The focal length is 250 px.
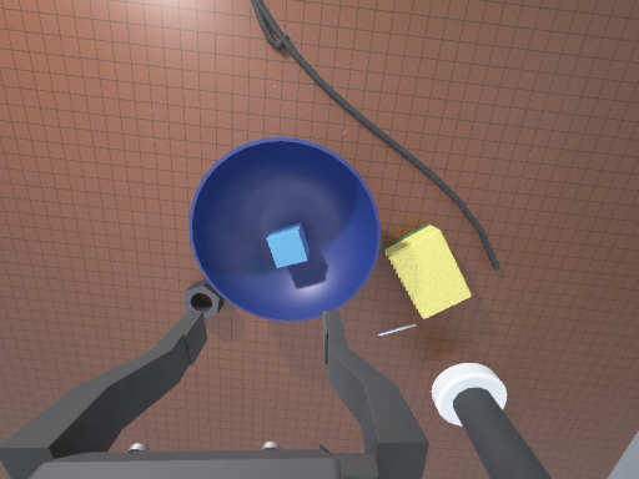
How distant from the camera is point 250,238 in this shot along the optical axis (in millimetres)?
275

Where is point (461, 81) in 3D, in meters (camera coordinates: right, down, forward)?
(0.134, -0.150, 0.235)

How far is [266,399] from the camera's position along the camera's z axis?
1.153 feet

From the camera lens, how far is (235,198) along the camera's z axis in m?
0.251

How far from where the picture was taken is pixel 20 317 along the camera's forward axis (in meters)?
0.318

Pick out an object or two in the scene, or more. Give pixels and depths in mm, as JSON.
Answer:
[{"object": "bowl", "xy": [271, 202], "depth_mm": 267}, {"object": "block", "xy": [288, 245], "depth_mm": 245}, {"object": "sponge", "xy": [427, 271], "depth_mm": 261}, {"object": "nut", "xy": [201, 303], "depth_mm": 301}]

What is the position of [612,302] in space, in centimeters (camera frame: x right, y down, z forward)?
(35.4, 7.6, 30.0)

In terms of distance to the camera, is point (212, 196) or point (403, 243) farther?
point (403, 243)

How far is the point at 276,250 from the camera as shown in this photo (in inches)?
9.72

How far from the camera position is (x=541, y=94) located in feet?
0.779

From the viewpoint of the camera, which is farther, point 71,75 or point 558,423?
point 558,423

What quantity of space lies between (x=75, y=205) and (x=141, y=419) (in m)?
0.318

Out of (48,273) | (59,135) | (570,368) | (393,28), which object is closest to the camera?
(393,28)

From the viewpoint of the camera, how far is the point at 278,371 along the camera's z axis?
33.7 centimetres

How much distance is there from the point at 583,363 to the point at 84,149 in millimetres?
649

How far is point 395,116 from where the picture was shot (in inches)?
9.63

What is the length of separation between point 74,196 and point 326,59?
0.996 ft

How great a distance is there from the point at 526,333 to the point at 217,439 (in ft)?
1.505
